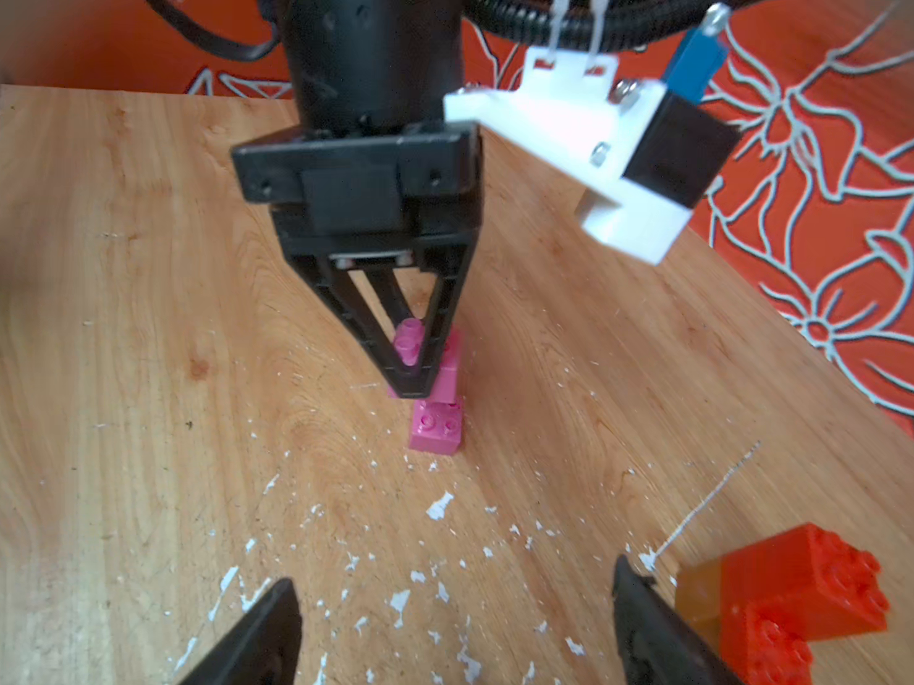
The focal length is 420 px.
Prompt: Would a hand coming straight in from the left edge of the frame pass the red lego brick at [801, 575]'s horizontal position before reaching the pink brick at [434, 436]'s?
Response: no

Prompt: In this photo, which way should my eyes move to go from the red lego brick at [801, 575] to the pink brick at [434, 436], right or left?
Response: left

